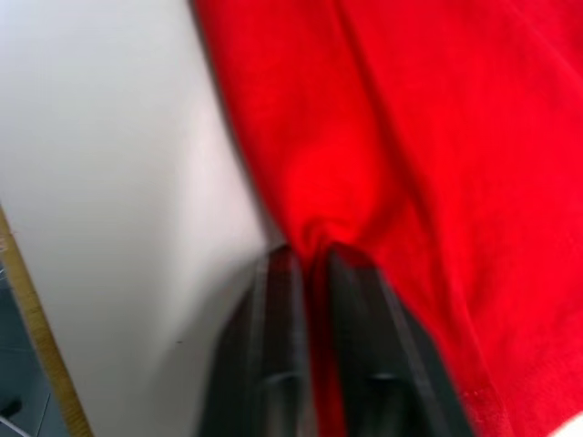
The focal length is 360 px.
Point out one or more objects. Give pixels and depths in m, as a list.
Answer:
- red cloth (311, 219): 0.095 m

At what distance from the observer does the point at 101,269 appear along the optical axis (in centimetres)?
8.8

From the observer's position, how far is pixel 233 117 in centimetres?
10.2

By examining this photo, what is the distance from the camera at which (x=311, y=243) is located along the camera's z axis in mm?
94

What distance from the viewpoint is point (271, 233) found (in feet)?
0.350

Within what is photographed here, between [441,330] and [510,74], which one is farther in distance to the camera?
[510,74]

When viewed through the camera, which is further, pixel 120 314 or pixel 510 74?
pixel 510 74

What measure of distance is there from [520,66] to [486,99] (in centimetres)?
2.7

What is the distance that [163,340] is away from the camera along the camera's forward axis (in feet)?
0.292

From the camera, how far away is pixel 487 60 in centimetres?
13.6

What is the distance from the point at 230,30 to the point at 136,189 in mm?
55

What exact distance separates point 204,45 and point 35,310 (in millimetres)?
85

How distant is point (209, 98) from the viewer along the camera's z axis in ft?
0.351

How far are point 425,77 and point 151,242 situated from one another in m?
0.100

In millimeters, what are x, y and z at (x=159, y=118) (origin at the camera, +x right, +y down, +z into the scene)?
(-38, -27, 102)

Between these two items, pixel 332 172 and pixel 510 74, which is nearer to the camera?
pixel 332 172

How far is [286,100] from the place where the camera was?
10.0 centimetres

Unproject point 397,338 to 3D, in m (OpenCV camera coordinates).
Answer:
(0.019, 0.022, 0.064)
